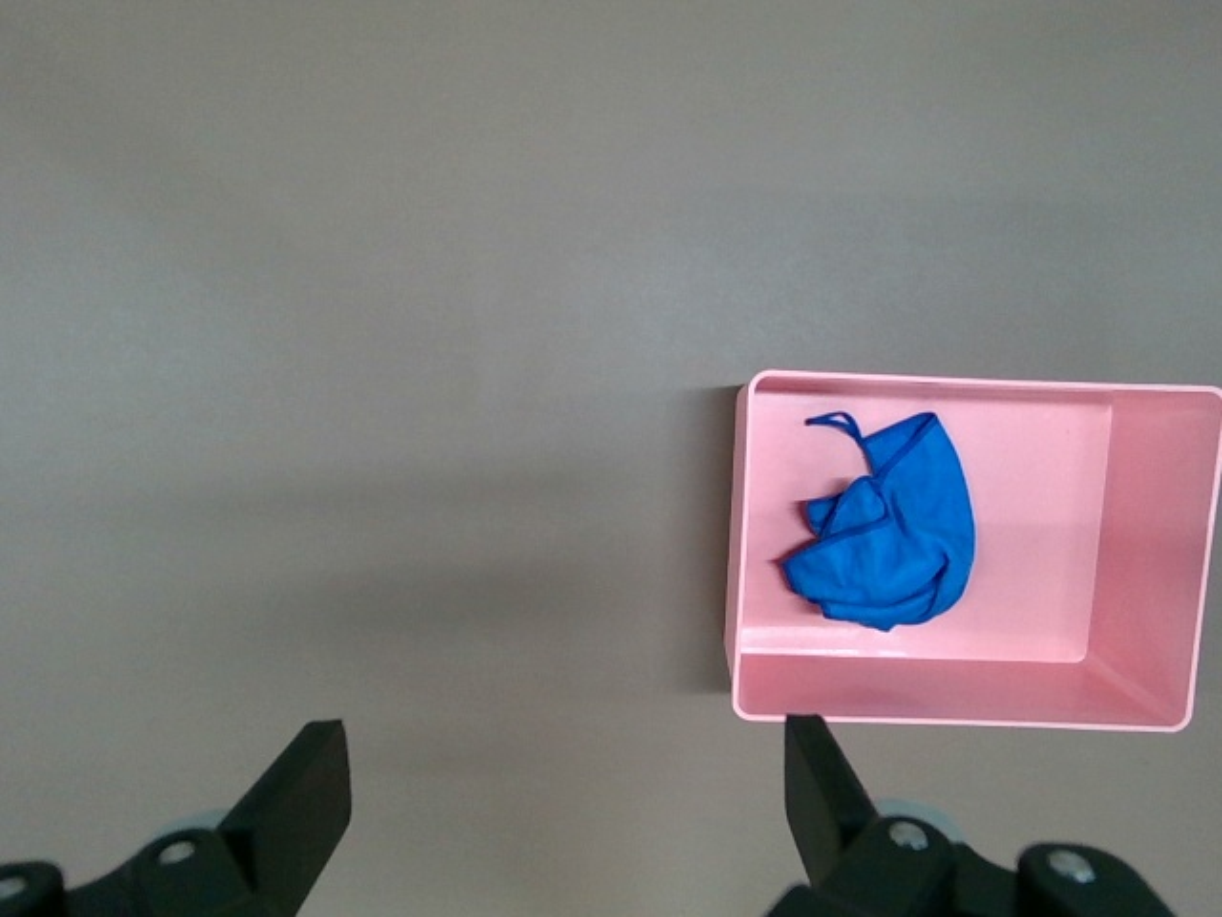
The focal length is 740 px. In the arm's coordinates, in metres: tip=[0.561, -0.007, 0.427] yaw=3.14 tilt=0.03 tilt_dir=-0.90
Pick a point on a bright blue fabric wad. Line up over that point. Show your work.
Bright blue fabric wad: at (888, 562)
Where the gripper would land: (607, 485)
Offset right in the image ≈ 0.212 m
Offset up in the image ≈ -0.056 m
Image right, in the arm's axes = (cos(yaw), sin(yaw)) = (cos(3.14), sin(3.14)) = (-1.000, 0.002)
Image up, in the arm's axes = (-sin(yaw), cos(yaw)) = (-0.002, -1.000)
Move = offset right · image right + offset up · image up = 0.212 · (-1.000, 0.002) + (-0.056) · (-0.002, -1.000) = (-0.212, 0.056) m
Target = tip + move = (0.561, -0.007) + (-0.212, 0.056) = (0.349, 0.049) m
Distance to move = √((-0.212)² + 0.056²) = 0.219 m
Lined up before the move (within 0.02 m)? 0.219 ≥ 0.02, so no
